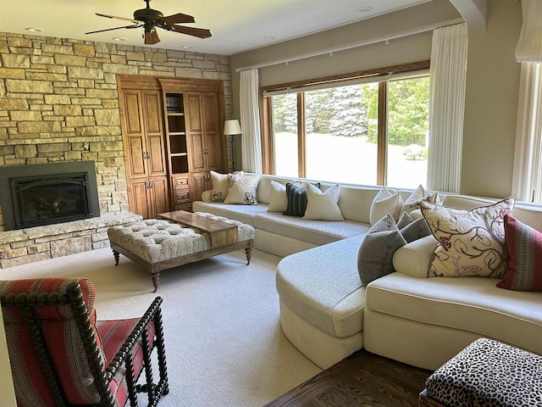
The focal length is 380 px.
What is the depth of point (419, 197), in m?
3.59
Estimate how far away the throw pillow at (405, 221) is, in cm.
285.2
